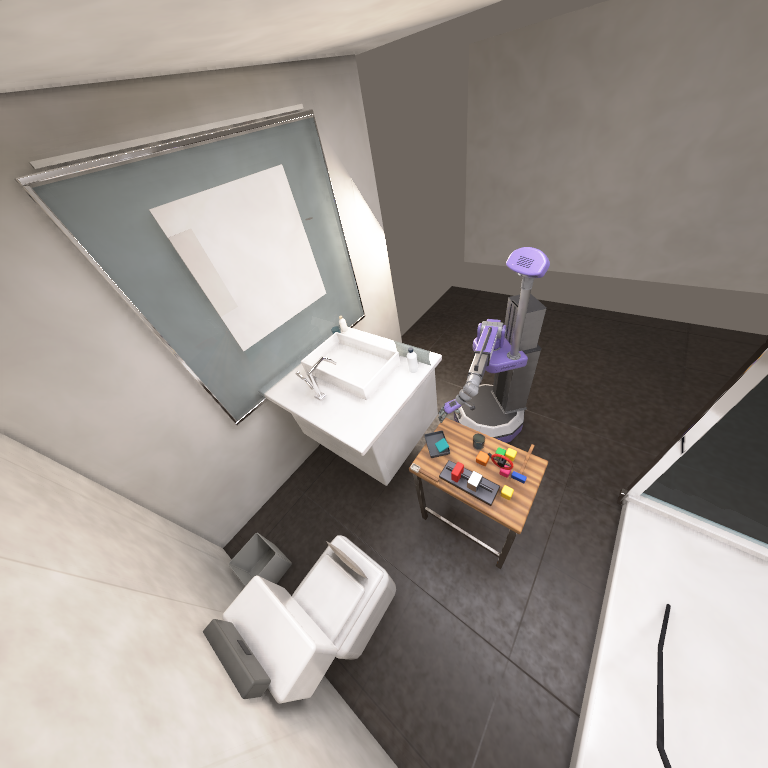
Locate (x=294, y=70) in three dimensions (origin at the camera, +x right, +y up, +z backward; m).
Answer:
(-0.512, 1.794, -1.633)

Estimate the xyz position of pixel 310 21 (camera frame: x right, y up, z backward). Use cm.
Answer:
(-26.2, 129.3, -101.8)

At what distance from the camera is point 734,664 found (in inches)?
54.88

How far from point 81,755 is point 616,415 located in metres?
3.351

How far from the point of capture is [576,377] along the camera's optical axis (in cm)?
293.6

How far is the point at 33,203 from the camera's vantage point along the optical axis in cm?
108.1

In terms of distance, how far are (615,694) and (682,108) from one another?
15.915ft

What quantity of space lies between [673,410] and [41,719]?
3736mm

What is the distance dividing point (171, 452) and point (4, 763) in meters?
1.555

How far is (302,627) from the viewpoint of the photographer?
1198 millimetres

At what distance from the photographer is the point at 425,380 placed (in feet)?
6.676

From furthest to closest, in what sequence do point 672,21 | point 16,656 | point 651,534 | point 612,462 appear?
point 672,21
point 612,462
point 651,534
point 16,656

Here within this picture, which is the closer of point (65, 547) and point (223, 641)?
point (65, 547)

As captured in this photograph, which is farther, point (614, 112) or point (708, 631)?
point (614, 112)

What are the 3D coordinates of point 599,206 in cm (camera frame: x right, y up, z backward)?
(276.7, 227.9, -366.4)

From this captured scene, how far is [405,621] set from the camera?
1818 mm

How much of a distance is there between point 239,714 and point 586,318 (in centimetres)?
439.2

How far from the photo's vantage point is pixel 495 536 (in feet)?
6.764

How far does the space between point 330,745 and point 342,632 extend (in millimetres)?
366

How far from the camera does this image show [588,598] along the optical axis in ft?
5.717

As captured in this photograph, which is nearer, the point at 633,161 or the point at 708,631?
the point at 708,631

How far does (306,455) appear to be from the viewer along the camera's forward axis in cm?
280.1

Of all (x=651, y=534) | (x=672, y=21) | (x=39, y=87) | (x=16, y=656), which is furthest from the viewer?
(x=672, y=21)
